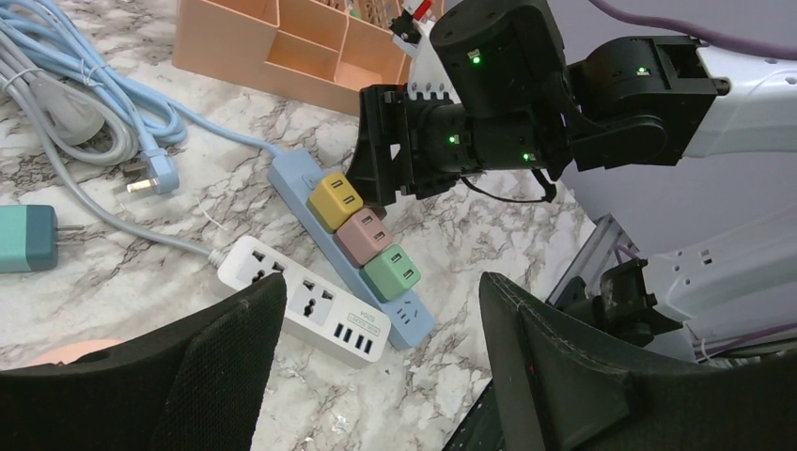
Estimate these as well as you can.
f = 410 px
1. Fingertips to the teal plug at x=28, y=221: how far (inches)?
10.8
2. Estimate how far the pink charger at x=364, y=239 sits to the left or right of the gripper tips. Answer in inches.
left 1.0
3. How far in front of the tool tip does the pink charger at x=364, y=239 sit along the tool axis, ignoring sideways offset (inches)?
5.7
